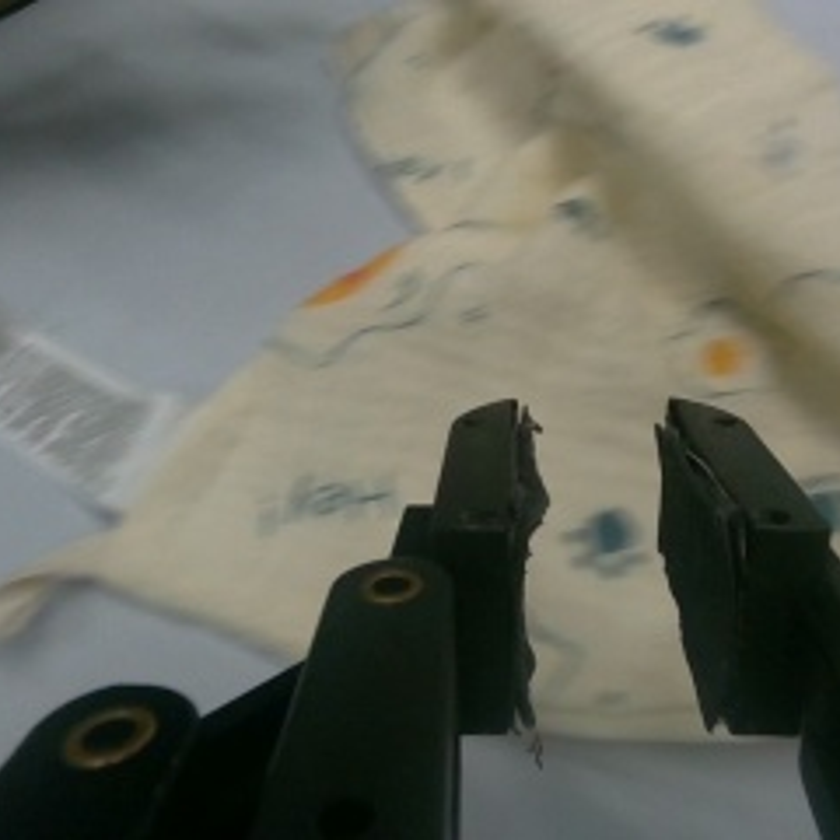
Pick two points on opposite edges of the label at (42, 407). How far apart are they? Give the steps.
Actual size ≈ 2.9 cm
Edge pixels: (15, 449), (78, 356)
Size in pixels = √((78 - 15)² + (449 - 356)²) = 112 px
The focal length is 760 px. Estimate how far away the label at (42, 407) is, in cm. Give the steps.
Depth = focal length · actual size / size in pixels = 760 · 2.9 / 112 = 19.7 cm
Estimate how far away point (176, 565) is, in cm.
17.2
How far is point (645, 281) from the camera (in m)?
0.20
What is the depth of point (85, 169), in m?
0.25
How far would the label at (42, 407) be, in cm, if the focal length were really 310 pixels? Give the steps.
Depth = focal length · actual size / size in pixels = 310 · 2.9 / 112 = 8.0 cm
